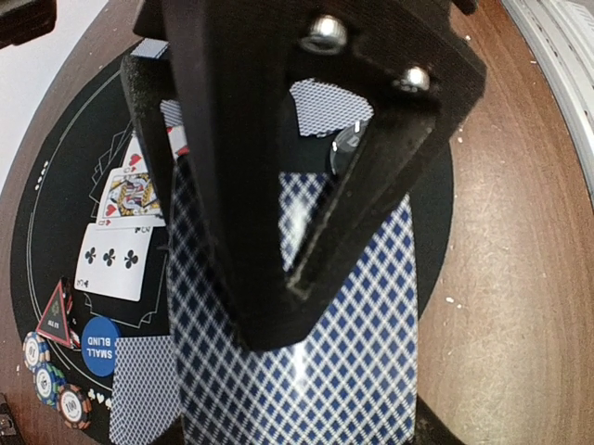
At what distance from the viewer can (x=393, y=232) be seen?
6.8cm

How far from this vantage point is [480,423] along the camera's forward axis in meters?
0.142

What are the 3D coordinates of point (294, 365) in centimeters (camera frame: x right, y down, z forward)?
(-0.2, 2.8, 6.1)

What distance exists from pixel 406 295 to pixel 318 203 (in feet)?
0.095

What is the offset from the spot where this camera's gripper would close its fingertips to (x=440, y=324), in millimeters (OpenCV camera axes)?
(78, 2, 74)

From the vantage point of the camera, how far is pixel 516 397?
0.463ft

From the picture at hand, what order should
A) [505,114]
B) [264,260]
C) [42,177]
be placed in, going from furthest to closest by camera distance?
[42,177] > [505,114] > [264,260]

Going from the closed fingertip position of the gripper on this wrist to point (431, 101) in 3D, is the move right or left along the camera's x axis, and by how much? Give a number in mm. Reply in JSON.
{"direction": "right", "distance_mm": 23}

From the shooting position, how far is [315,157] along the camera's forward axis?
21.6cm

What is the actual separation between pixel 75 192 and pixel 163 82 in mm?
254

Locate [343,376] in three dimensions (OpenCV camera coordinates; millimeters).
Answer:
(8, 31, 62)

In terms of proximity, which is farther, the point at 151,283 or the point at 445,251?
the point at 151,283

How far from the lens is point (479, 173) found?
191 mm

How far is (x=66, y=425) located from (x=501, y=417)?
34.3cm

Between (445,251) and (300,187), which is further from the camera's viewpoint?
(445,251)

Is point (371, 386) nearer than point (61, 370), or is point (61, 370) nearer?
point (371, 386)

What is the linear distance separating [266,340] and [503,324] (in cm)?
16.3

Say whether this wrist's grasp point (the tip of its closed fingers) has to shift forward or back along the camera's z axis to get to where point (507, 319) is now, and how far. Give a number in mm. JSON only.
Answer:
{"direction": "forward", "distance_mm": 65}

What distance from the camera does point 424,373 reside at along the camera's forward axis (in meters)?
0.160

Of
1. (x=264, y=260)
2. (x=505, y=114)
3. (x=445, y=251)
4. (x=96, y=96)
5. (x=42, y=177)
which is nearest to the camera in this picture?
(x=264, y=260)

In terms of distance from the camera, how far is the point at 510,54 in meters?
0.219

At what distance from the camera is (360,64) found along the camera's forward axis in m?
0.042

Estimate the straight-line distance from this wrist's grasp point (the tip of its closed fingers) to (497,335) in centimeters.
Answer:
13.1

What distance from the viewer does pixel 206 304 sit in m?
0.061

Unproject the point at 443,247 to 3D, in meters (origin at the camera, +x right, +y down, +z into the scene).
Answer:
(0.084, 0.009, 0.179)

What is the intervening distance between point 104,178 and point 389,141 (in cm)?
29.2

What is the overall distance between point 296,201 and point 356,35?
0.132 ft
